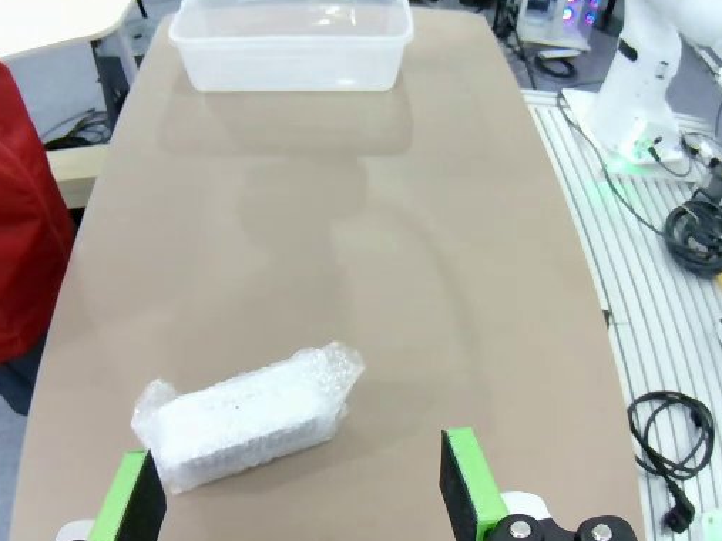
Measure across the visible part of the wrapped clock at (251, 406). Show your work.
Physical size: about 17.7 cm
Endpoints: (144, 445), (363, 367)
Size in pixels = sqrt((363 - 144)^2 + (445 - 367)^2) = 232 px
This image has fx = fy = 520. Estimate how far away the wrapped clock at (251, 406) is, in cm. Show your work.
Depth = focal length * physical size / size in pixels = 520 * 17.7 / 232 = 39.7 cm
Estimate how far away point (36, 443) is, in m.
0.451
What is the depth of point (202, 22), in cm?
71.7
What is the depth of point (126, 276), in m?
0.545
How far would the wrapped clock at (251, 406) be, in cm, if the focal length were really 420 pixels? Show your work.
Depth = focal length * physical size / size in pixels = 420 * 17.7 / 232 = 32.0 cm
